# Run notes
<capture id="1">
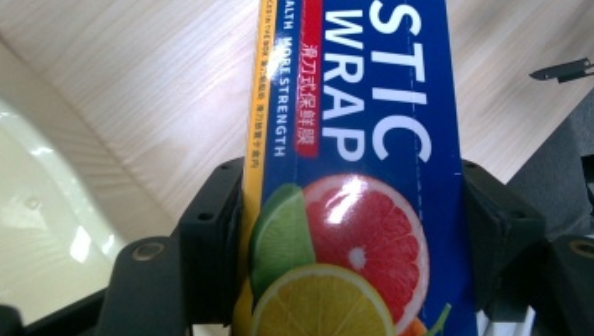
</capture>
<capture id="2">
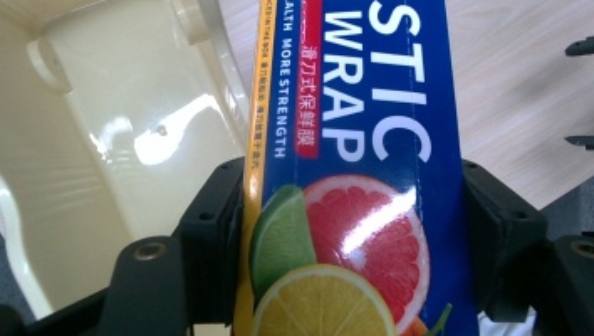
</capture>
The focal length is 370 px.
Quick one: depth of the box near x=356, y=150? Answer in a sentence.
The depth is 8.7 cm.

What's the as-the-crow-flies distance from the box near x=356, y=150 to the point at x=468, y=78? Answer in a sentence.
I get 40.3 cm.

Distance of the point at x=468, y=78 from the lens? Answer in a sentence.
I'd say 42.6 cm.

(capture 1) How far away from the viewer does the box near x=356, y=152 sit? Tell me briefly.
Around 8.7 cm.

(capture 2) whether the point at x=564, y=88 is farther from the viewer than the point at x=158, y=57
yes

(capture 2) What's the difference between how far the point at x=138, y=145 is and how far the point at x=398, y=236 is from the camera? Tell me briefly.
29.1 cm, approximately.

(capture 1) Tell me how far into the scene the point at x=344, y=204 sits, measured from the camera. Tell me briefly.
8.2 cm from the camera.

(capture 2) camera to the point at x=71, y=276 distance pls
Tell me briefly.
Somewhere near 25.1 cm.

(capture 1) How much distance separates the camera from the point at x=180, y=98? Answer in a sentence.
I'd estimate 31.1 cm.

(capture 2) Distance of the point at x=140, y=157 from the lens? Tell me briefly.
Somewhere near 37.4 cm.

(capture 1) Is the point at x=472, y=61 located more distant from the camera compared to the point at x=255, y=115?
yes

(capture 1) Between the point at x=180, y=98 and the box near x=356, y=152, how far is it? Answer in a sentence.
I get 25.7 cm.

